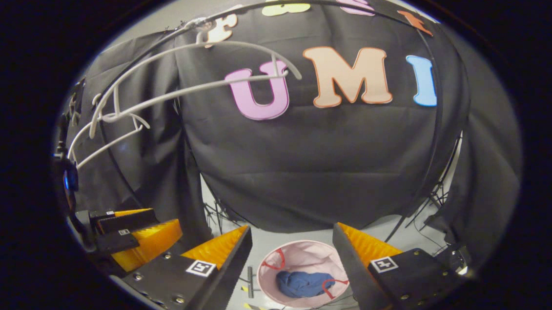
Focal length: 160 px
From where this photo was taken, how far away is the point at (298, 173)? Round it. Use a full sentence.
Answer:
The range from the camera to the point at (298, 173) is 76 centimetres.
From where this photo was taken, how far away is the point at (222, 275)? Round it. Use a full sentence.
Answer:
The range from the camera to the point at (222, 275) is 6 centimetres.
From where this photo was taken, how far away is the point at (391, 184)? Round it. Use a full sentence.
Answer:
The range from the camera to the point at (391, 184) is 64 centimetres.
From where this photo was taken, how far away is the point at (277, 74)? Round it. Use a full sentence.
Answer:
The range from the camera to the point at (277, 74) is 26 centimetres.
From where this photo was taken, how far away is the point at (196, 207)? Round it. Use a full sentence.
Answer:
The range from the camera to the point at (196, 207) is 88 centimetres.
